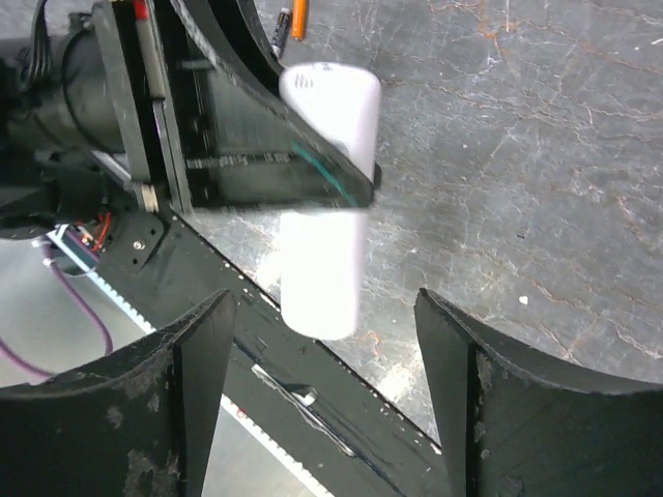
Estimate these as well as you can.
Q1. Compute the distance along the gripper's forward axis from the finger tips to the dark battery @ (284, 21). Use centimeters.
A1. It's 30.1 cm.

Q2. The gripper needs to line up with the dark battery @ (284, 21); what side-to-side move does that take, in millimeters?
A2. Close to 34 mm left.

